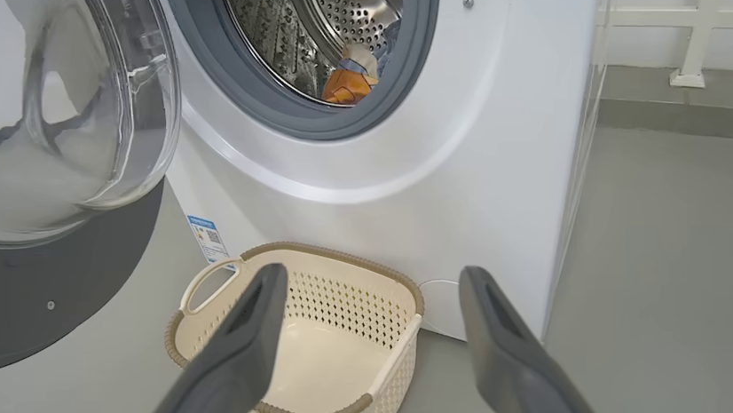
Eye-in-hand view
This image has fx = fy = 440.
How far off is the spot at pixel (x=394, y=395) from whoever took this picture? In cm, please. 44.7 centimetres
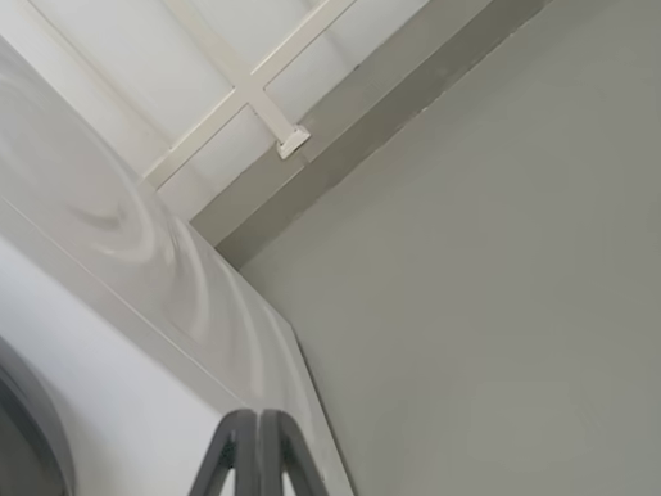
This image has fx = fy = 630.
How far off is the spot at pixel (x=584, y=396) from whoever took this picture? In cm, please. 57.6 centimetres
